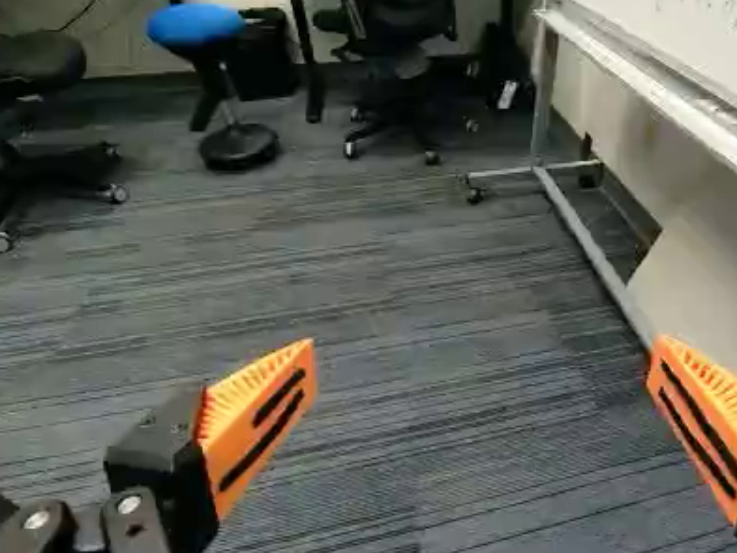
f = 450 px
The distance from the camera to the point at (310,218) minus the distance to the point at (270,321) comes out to 0.34 m.
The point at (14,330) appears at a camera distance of 1.49 m.
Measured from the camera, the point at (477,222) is 1.56 m away.
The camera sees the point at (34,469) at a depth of 1.16 m.
